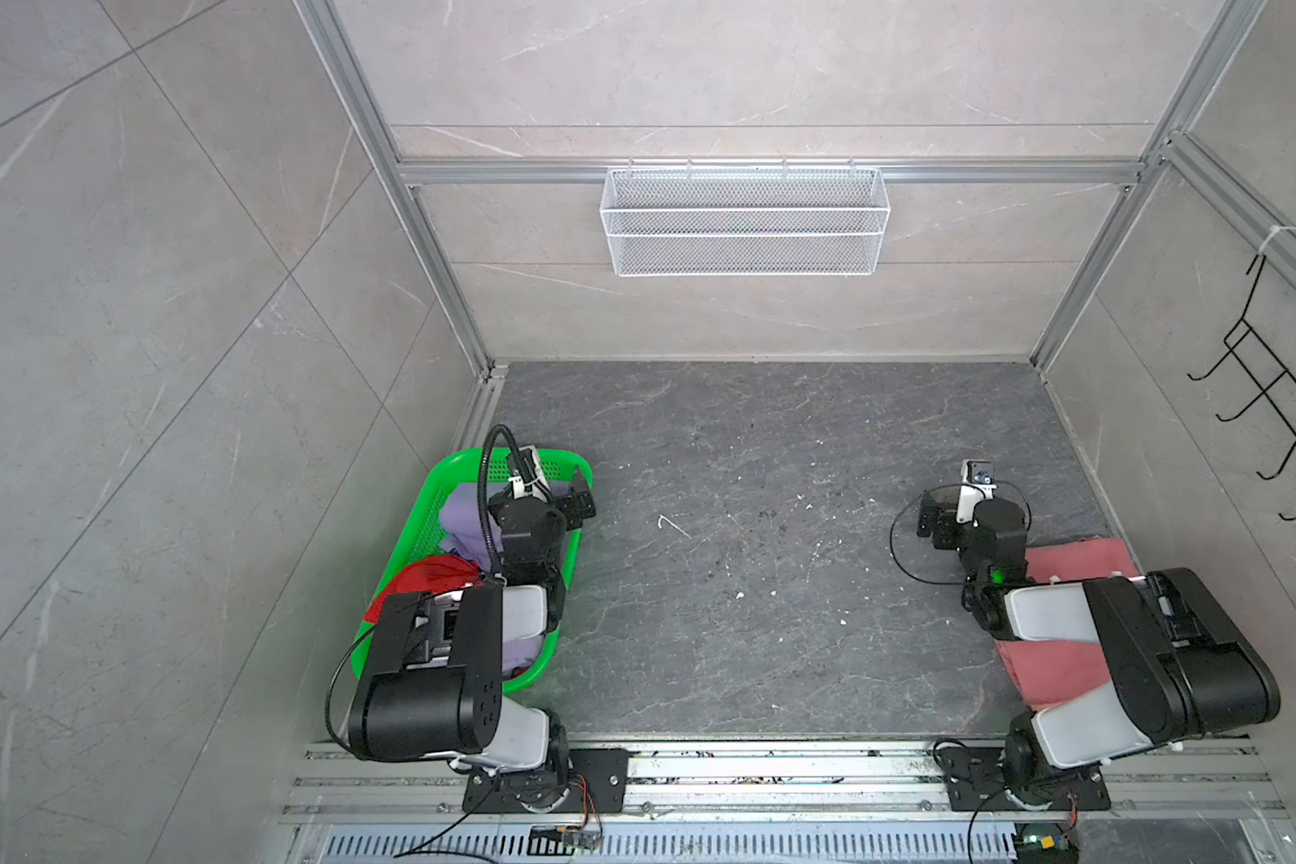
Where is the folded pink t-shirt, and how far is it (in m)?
(1042, 671), 0.803 m
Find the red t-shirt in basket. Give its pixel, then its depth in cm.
(426, 576), 82.1 cm
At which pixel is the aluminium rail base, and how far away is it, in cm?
(345, 806), 74.2 cm
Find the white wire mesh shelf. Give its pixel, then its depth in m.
(785, 227), 0.899 m
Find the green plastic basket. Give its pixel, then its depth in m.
(421, 529), 0.901 m
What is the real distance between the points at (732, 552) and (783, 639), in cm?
15.8
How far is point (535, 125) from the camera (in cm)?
88.7
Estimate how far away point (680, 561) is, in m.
0.95
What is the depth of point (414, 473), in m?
1.00
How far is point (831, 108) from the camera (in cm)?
86.8
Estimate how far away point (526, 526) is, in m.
0.70
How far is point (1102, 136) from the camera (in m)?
0.91
